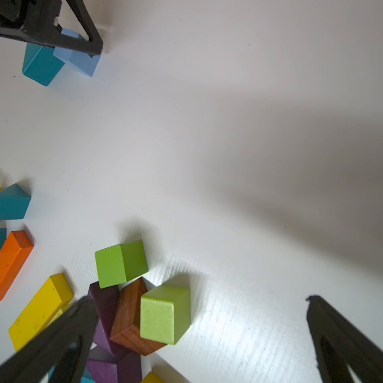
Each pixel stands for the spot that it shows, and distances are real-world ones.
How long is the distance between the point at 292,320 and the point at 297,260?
0.041 meters

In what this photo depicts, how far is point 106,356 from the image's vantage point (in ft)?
0.601

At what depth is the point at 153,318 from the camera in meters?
0.164

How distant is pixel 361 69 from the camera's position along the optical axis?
15.3 cm

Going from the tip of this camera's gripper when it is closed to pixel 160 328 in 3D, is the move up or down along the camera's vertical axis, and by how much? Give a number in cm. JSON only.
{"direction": "down", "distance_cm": 4.6}

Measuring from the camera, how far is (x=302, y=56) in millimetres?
169

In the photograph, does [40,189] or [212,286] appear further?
[40,189]

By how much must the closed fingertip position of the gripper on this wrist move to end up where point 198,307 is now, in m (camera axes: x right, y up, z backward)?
(0.004, -0.042, -0.087)

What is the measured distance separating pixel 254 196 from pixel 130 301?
135 millimetres

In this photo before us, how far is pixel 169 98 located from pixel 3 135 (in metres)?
0.255

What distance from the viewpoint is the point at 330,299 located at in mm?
149

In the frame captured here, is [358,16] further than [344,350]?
Yes

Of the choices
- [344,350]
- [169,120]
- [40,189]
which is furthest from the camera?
[40,189]

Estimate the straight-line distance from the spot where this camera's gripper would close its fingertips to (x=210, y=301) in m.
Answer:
0.092

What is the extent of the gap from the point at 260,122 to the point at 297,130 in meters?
0.028

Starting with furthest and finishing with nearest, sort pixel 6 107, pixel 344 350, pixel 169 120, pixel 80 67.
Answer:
pixel 6 107, pixel 80 67, pixel 169 120, pixel 344 350

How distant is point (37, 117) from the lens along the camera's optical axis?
0.905 ft

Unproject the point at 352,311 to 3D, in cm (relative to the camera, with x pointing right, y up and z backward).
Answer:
(10.9, -7.6, -14.5)

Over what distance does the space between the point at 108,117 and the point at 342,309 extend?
10.26 inches

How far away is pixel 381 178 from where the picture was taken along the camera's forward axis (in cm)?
14.4

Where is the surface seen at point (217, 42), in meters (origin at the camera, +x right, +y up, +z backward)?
(0.023, 0.128, -0.196)

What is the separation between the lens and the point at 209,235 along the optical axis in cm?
18.4

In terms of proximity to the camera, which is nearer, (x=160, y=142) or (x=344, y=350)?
(x=344, y=350)

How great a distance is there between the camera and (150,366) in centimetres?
19.4

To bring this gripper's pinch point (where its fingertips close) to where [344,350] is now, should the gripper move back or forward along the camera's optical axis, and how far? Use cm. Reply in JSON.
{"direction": "back", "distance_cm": 2.3}

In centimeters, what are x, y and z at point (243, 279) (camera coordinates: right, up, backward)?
(4.2, -6.5, -17.1)

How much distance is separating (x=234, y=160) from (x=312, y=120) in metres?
0.065
